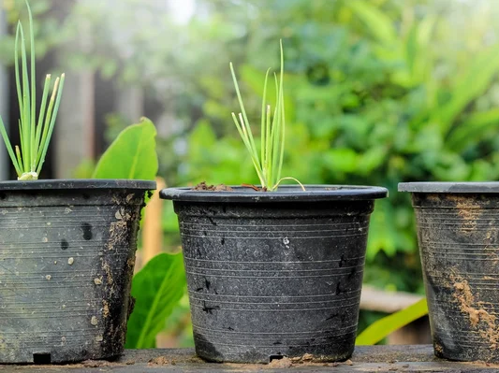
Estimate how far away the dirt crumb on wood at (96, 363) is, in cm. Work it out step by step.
Opposite edges: (81, 363), (110, 363)
Real size ≈ 3.1 cm
Size in pixels = 110 - 81 = 29 px
Focal length ≈ 1630 px
Depth = focal length × real size / size in pixels = 1630 × 3.1 / 29 = 174.2 cm
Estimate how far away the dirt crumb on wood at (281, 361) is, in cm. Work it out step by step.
Opposite edges: (267, 364), (292, 361)
Real size ≈ 2.6 cm
Size in pixels = √((292 - 267)² + (364 - 361)²) = 25 px
Depth = focal length × real size / size in pixels = 1630 × 2.6 / 25 = 169.5 cm
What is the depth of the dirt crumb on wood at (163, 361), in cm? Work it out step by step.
Opposite edges: (148, 362), (175, 362)
Real size ≈ 2.9 cm
Size in pixels = 175 - 148 = 27 px
Depth = focal length × real size / size in pixels = 1630 × 2.9 / 27 = 175.1 cm
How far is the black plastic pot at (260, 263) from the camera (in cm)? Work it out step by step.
Opposite edges: (159, 195), (387, 195)
Real size ≈ 24.1 cm
Size in pixels = 387 - 159 = 228 px
Depth = focal length × real size / size in pixels = 1630 × 24.1 / 228 = 172.3 cm
